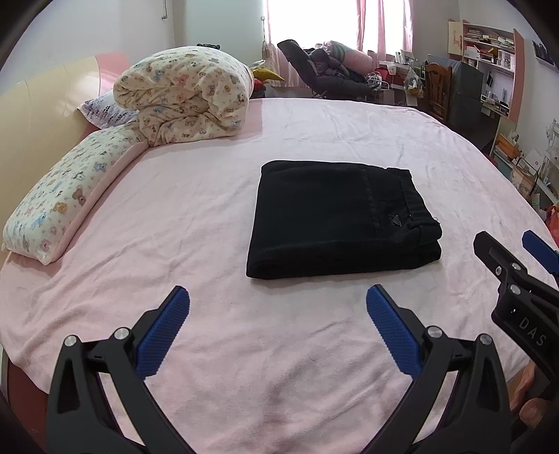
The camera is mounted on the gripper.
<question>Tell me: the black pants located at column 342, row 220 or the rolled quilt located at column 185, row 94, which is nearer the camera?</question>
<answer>Looks like the black pants.</answer>
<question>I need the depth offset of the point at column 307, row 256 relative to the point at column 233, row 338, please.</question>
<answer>The gap is 40 millimetres.</answer>
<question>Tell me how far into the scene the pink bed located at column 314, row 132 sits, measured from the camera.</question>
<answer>Its depth is about 680 millimetres.</answer>
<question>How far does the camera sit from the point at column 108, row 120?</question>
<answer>I'd say 701 millimetres.</answer>
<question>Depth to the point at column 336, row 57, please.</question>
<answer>I'd say 1251 millimetres.</answer>
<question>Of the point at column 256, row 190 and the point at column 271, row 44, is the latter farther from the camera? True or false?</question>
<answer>True</answer>
